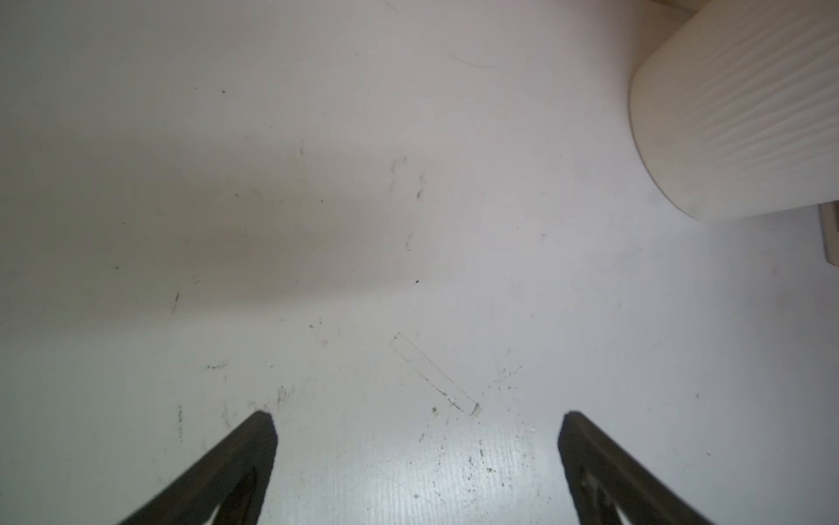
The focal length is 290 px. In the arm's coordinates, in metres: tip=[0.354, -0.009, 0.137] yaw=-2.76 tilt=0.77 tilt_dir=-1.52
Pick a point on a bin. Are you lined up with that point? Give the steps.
Bin: pixel (735, 114)
Going straight down, the gripper lands at: (362, 382)
Gap right in the picture: about 0.310 m
Gap up in the picture: about 0.211 m
Picture right, in the arm's axes = (cos(yaw), sin(yaw)) = (cos(-2.76), sin(-2.76)) = (-0.928, -0.372)
Picture up, in the arm's axes = (-sin(yaw), cos(yaw)) = (0.372, -0.928)
Move = gap right * picture right + gap up * picture up = 0.310 * (-0.928, -0.372) + 0.211 * (0.372, -0.928) = (-0.209, -0.311) m
Target = tip + move = (0.354, -0.009) + (-0.209, -0.311) = (0.145, -0.320) m
Length of the move = sqrt((-0.209)^2 + (-0.311)^2) = 0.375 m
Lined up (within 0.02 m)? 0.375 >= 0.02, so no
